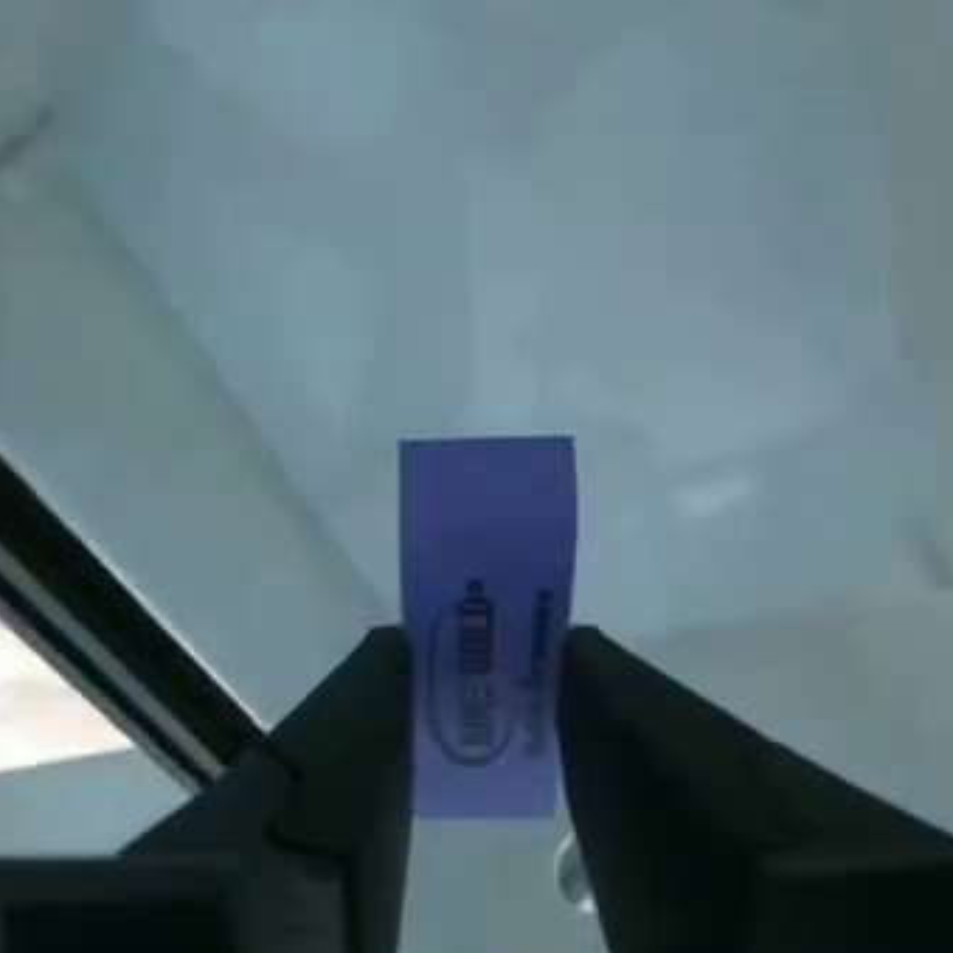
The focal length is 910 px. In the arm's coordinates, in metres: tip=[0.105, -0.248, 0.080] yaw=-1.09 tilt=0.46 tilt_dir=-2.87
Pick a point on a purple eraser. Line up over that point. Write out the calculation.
Purple eraser: at (487, 563)
Where the gripper would land: (487, 673)
Error right in the picture ≈ -0.001 m
Error up in the picture ≈ 0.017 m
Picture right, in the arm's axes = (cos(yaw), sin(yaw)) = (cos(-1.09), sin(-1.09)) = (0.462, -0.887)
Picture up, in the arm's axes = (-sin(yaw), cos(yaw)) = (0.887, 0.462)
Move = error right * picture right + error up * picture up = -0.001 * (0.462, -0.887) + 0.017 * (0.887, 0.462) = (0.015, 0.009) m
New position = tip + move = (0.105, -0.248) + (0.015, 0.009) = (0.120, -0.239) m
Length of the move = sqrt(0.015^2 + 0.009^2) = 0.017 m
Lined up already (within 0.02 m)? 0.017 < 0.02, so yes
